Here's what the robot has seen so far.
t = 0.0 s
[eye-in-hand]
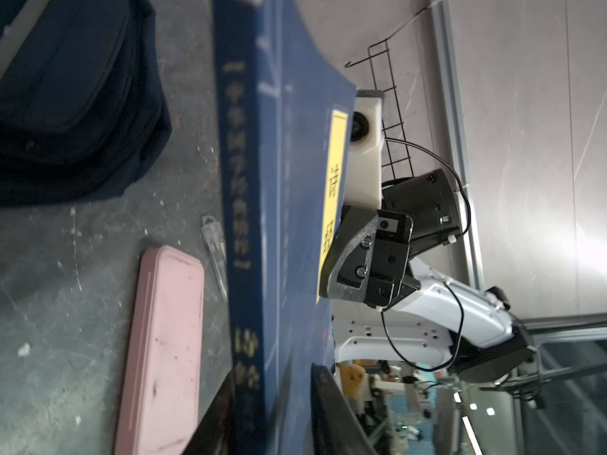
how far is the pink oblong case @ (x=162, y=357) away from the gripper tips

235 millimeters

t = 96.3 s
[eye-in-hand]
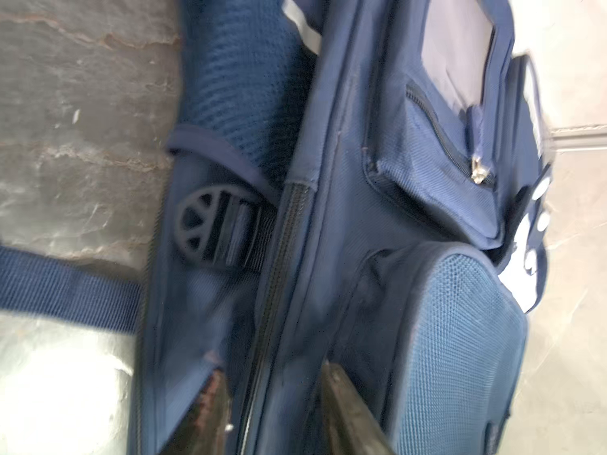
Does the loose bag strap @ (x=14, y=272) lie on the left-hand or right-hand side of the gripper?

Left

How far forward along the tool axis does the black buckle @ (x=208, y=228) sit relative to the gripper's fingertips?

48 millimeters

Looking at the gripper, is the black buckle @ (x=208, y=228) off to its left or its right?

Left

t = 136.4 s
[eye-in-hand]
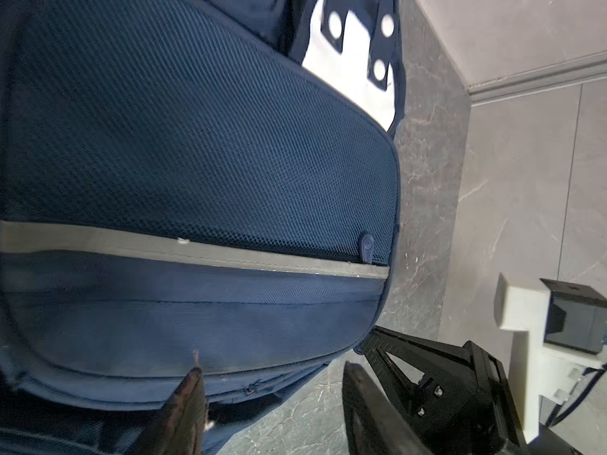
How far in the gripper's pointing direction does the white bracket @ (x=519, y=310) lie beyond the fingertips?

62 millimeters

